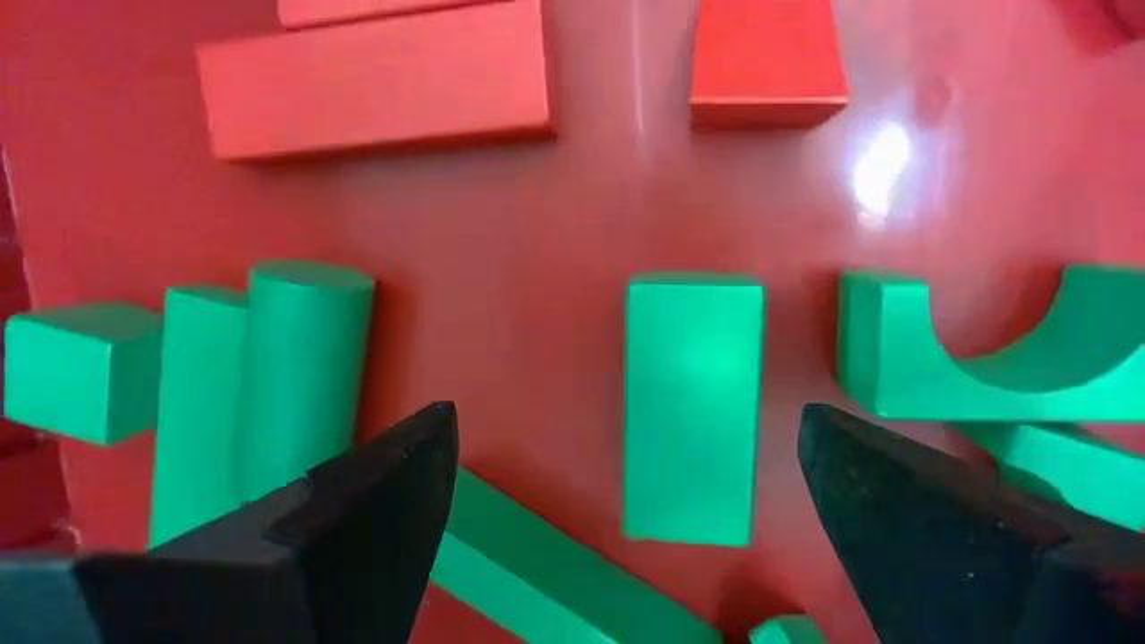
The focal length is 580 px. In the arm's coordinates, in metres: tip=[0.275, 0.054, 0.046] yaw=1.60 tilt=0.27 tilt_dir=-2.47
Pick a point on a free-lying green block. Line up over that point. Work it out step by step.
Free-lying green block: at (691, 430)
Spot straight below the gripper: (637, 403)
Offset right in the picture ≈ 0.012 m
Offset up in the picture ≈ -0.005 m
Picture right, in the arm's axes = (cos(yaw), sin(yaw)) = (cos(1.60), sin(1.60)) = (-0.029, 1.000)
Picture up, in the arm's axes = (-sin(yaw), cos(yaw)) = (-1.000, -0.029)
Move = offset right × picture right + offset up × picture up = 0.012 × (-0.029, 1.000) + (-0.005) × (-1.000, -0.029) = (0.005, 0.012) m
Target = tip + move = (0.275, 0.054) + (0.005, 0.012) = (0.280, 0.066) m
Distance to move = √(0.005² + 0.012²) = 0.013 m
Lined up already (within 0.02 m)? 0.013 < 0.02, so yes
